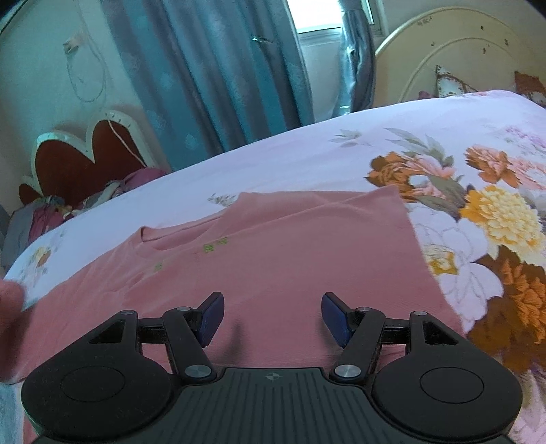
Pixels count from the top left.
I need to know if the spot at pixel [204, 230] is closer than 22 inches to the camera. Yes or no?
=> Yes.
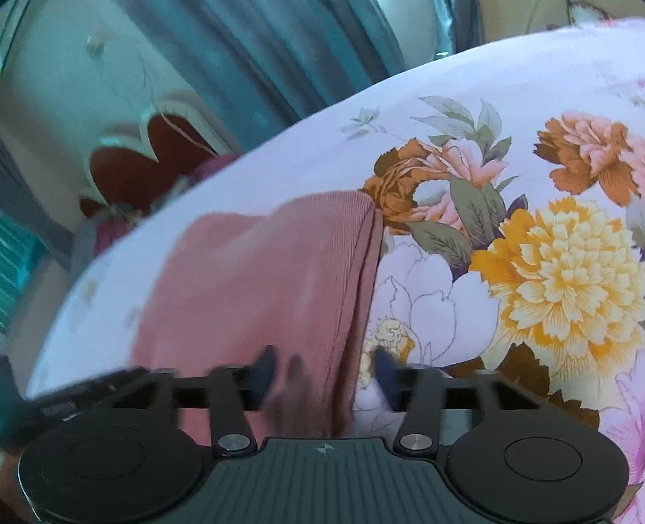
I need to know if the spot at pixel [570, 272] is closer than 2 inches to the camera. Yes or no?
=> No.
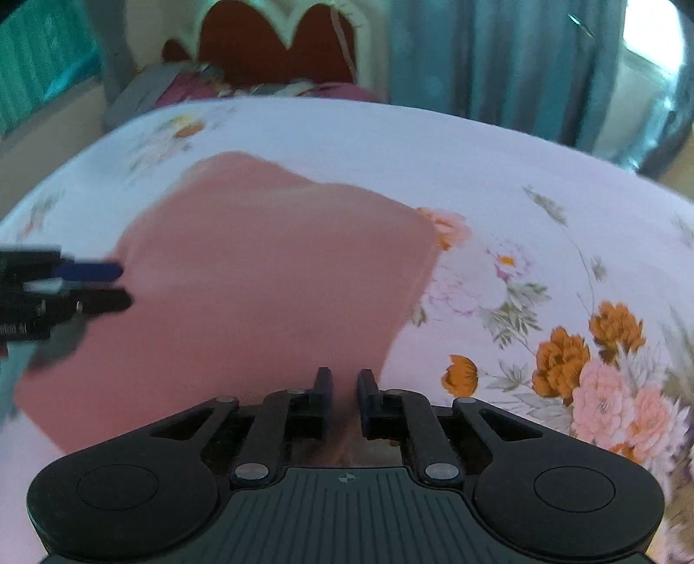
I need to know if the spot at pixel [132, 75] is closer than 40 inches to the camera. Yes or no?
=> No.
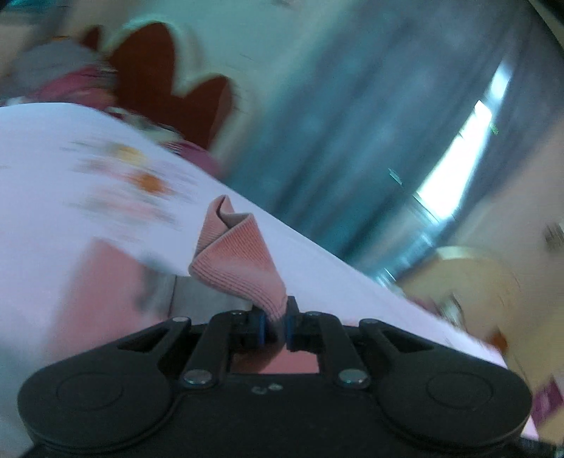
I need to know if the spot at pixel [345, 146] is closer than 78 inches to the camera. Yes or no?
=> Yes.
